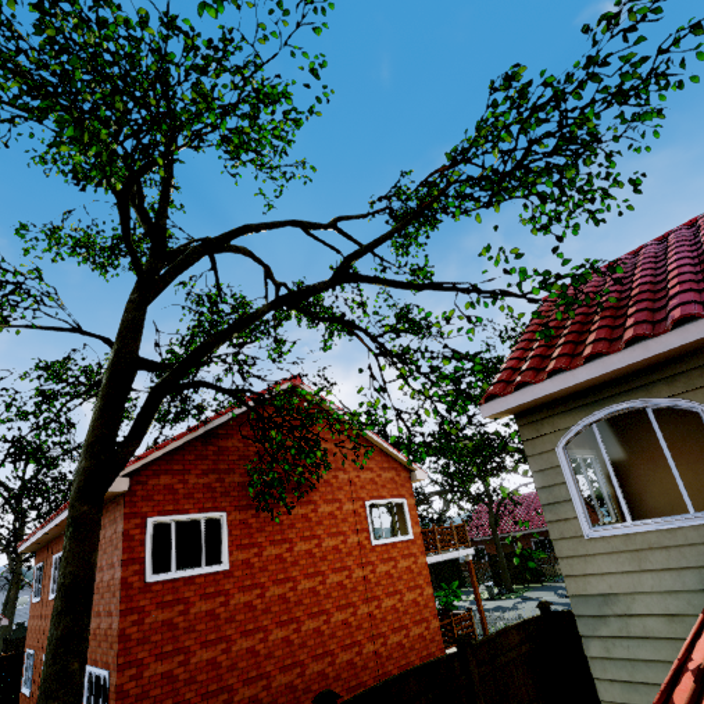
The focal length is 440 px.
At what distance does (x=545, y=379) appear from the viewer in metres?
6.59

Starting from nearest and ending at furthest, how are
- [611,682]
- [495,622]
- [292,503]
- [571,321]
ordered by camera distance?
[611,682] → [571,321] → [292,503] → [495,622]

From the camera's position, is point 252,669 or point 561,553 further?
point 252,669

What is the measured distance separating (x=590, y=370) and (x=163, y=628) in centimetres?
1027

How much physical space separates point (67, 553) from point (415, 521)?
11576 millimetres

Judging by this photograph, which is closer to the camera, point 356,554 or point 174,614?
point 174,614

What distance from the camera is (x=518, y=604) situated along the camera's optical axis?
88.9ft

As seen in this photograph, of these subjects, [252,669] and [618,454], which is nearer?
[618,454]

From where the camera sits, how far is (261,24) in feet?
28.0

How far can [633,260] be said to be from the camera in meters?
9.40

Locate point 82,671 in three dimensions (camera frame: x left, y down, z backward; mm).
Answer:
(4262, 5063, -6927)

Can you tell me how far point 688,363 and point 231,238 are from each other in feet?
32.2

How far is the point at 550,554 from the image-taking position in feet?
117

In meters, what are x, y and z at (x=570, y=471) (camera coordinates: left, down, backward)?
(-3.22, 1.78, -6.51)

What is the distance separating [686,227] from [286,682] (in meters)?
13.9

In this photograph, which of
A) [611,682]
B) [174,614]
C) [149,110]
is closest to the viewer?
[611,682]

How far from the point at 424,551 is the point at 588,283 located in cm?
1092

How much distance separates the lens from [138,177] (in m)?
9.13

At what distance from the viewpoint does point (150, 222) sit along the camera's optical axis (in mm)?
11391

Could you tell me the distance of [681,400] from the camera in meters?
5.62

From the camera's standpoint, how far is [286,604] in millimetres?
11779

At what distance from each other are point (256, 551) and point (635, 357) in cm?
1025

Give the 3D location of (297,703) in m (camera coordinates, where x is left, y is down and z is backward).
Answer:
(1.36, 8.83, -10.93)
